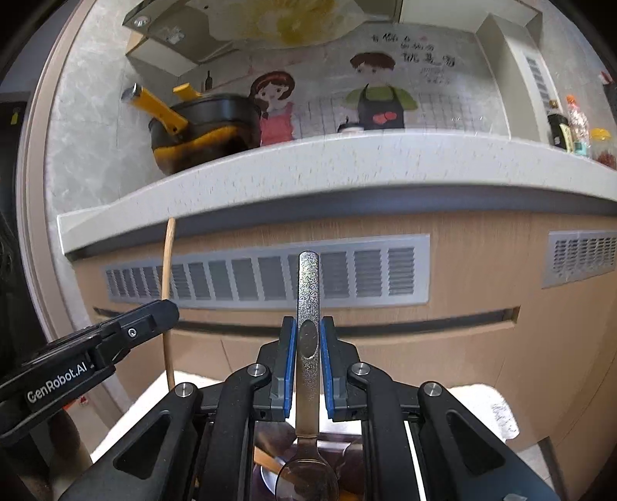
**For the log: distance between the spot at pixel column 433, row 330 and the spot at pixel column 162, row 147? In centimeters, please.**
Estimated: 64.2 centimeters.

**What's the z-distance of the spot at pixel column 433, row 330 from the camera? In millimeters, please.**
The depth is 271 millimeters.

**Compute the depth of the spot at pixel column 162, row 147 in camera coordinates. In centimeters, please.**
About 43.5 centimeters from the camera.

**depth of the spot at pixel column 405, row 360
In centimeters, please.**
The spot at pixel column 405, row 360 sits about 27.7 centimeters away.

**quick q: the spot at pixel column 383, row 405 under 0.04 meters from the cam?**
no

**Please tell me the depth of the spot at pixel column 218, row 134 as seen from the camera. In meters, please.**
Depth: 0.441 meters.

